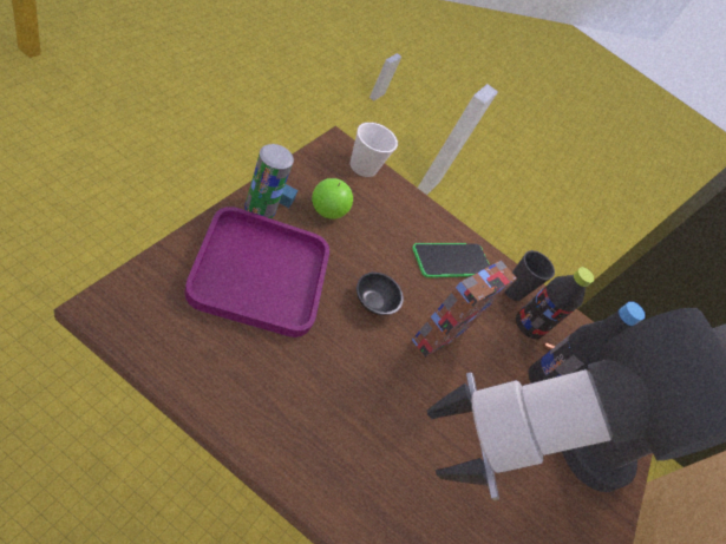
**How far away from the viewer does the phone near <450, 259> sit?
(a) 1534 mm
(b) 1035 mm
(c) 2274 mm**
b

**i need the depth for the can near <268, 181>
(a) 861 mm
(b) 1463 mm
(c) 2488 mm**
a

**how far the can near <268, 181> from the phone near <450, 259>
(a) 1604 mm
(b) 377 mm
(c) 3307 mm
(d) 778 mm**
b

**the depth at pixel <121, 257>?
(a) 573 mm
(b) 1033 mm
(c) 3364 mm
(d) 1864 mm**
d

**Distance of the bottle near <583, 345> from the lens?
(a) 1248 mm
(b) 2795 mm
(c) 1868 mm
(d) 834 mm**
d

**Looking at this photo, what's the depth of the box near <463, 307>?
(a) 789 mm
(b) 8277 mm
(c) 1727 mm
(d) 3780 mm**
a

